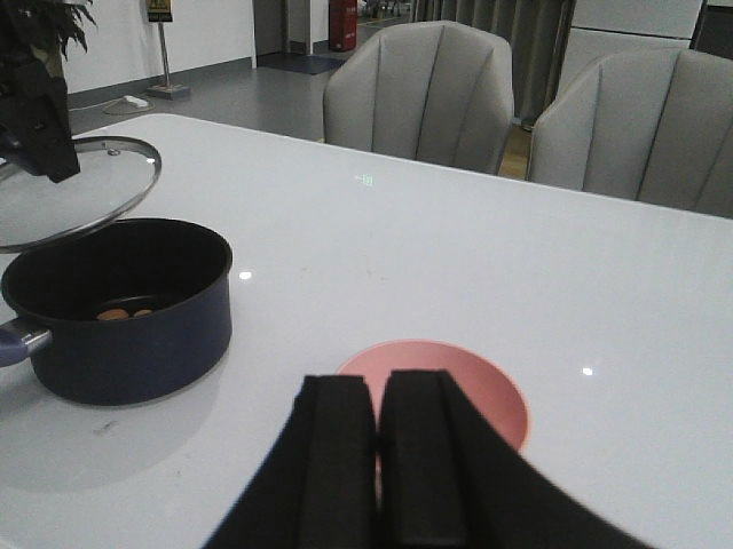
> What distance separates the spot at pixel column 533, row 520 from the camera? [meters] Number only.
0.070
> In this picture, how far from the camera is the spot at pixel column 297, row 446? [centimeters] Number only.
8.8
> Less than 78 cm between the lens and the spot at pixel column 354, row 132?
nope
